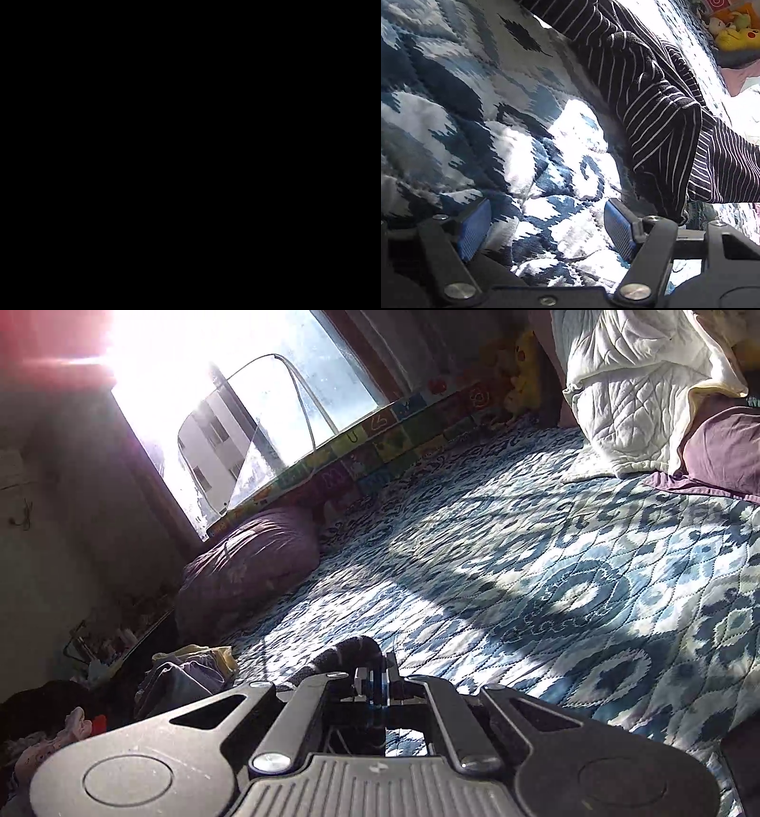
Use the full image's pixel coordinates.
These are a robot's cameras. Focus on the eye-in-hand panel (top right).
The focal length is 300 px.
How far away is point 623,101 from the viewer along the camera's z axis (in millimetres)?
272

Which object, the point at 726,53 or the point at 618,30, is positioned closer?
the point at 618,30

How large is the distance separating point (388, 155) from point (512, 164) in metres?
0.076

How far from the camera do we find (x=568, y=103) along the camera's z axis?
23.6 centimetres

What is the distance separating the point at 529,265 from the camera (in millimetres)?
167

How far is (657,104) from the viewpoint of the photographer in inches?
9.88

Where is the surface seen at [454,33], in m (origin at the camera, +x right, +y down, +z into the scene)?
(-0.074, -0.077, 0.169)

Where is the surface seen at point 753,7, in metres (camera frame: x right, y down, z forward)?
(1.311, -0.990, 1.608)

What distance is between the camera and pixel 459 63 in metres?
0.164

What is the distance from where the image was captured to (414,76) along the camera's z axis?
0.141 meters

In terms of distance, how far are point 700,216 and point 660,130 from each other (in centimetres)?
19.2

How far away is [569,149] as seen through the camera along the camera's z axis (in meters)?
0.219

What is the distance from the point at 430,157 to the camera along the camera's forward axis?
13.7 centimetres

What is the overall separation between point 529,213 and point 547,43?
0.147 m

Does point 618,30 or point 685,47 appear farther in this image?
point 685,47

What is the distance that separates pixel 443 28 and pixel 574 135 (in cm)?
12.4

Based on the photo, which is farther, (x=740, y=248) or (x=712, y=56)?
(x=712, y=56)
